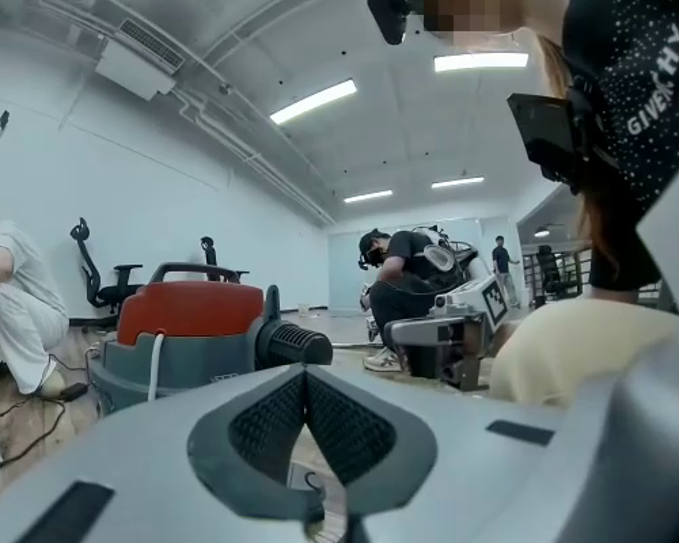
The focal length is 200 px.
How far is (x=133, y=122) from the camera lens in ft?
4.885

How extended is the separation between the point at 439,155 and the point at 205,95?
17.647 feet

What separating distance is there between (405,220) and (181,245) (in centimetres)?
590.6

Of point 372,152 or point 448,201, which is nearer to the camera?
point 372,152

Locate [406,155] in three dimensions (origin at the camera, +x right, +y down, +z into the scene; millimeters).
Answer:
(1830, -2979, 4876)

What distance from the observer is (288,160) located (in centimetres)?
465.9

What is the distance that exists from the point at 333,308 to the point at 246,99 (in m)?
5.976

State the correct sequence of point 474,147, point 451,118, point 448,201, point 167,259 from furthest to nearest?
point 448,201 > point 474,147 > point 451,118 > point 167,259

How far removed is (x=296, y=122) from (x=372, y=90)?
1639mm

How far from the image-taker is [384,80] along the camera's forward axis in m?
2.724

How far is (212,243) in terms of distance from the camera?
95.38 inches

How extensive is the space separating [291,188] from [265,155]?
0.937 m

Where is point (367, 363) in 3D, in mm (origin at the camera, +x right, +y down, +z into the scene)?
(182, 567, 1231)

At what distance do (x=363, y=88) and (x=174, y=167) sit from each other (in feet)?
11.228

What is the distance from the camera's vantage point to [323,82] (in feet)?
8.745

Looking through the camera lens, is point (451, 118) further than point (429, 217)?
No

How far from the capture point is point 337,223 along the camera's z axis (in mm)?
7049

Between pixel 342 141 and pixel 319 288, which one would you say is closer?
pixel 342 141

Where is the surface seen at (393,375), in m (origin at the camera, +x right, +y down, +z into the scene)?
(0.317, 0.590, 1.115)

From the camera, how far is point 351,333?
8.320 feet

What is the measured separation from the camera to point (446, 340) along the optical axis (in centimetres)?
26.5

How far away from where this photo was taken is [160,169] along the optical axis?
199.9cm

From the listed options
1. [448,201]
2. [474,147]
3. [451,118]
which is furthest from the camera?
[448,201]
